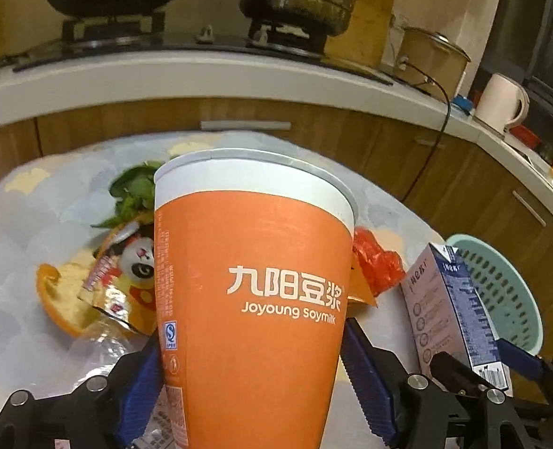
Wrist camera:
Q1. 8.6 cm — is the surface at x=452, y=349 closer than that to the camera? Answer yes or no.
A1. No

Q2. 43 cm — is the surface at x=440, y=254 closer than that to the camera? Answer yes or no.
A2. Yes

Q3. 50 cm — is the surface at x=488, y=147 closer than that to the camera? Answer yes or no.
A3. No

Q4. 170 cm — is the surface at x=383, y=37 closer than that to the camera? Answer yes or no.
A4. Yes

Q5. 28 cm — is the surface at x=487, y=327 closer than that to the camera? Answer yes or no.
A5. Yes

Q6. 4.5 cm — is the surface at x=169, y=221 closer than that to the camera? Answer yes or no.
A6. No

